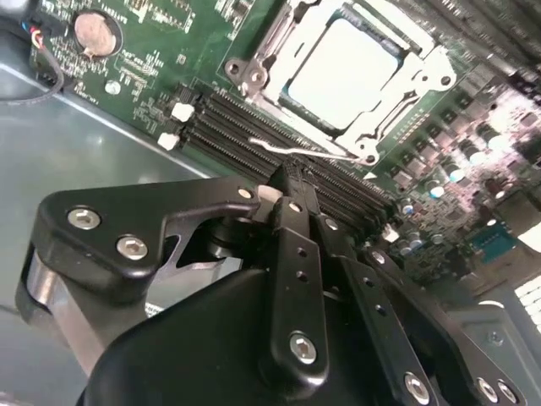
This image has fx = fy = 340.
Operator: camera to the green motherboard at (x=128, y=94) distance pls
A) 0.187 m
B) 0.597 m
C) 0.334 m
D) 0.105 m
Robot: A
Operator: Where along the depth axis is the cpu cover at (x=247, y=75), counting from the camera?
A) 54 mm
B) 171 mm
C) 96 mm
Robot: B
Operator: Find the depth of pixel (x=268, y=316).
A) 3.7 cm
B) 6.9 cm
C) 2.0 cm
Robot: B
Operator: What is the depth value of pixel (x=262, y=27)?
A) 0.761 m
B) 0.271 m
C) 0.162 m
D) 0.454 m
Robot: C
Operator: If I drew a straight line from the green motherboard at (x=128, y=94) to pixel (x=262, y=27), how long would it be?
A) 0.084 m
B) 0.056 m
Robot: A
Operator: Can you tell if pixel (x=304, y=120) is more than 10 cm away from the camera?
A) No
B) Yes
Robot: B
